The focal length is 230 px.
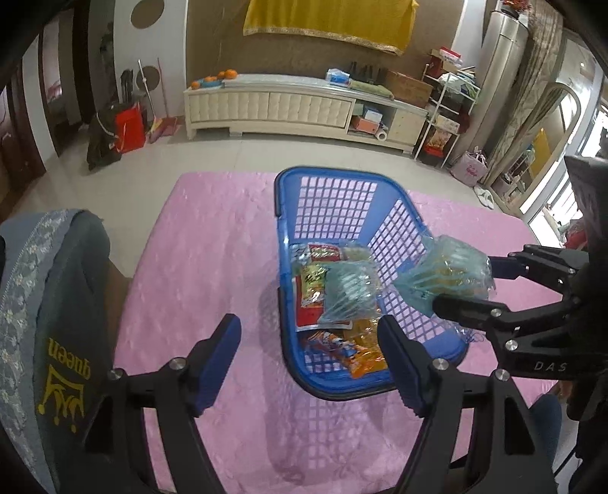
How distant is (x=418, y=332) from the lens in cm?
23.6

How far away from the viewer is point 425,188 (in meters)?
1.356

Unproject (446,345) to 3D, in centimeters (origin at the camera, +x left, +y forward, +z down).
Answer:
(-13.1, 18.0, 8.6)

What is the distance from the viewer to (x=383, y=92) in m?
1.200

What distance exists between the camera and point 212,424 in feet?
0.632

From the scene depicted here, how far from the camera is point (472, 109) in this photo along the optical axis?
3.812 feet

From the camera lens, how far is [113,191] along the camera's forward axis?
37.25 inches

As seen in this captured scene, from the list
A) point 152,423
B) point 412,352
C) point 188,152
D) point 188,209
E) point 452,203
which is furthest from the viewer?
point 188,152

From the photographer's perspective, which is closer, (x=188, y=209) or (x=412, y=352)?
(x=412, y=352)

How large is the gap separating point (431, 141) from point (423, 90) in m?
0.400

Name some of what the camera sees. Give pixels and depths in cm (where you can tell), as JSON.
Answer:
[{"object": "pink quilted counter cover", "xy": [213, 243], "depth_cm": 34.3}, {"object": "floral lace strip", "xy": [20, 301]}]

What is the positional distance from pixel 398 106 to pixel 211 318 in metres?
1.635

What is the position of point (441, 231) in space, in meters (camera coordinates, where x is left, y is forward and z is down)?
(-0.292, 0.451, -0.051)

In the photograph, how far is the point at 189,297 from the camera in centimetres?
28.3

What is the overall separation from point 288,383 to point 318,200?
0.239 m

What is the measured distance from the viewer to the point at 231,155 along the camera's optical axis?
1223 mm

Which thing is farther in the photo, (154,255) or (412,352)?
(154,255)

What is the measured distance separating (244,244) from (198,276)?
0.284ft
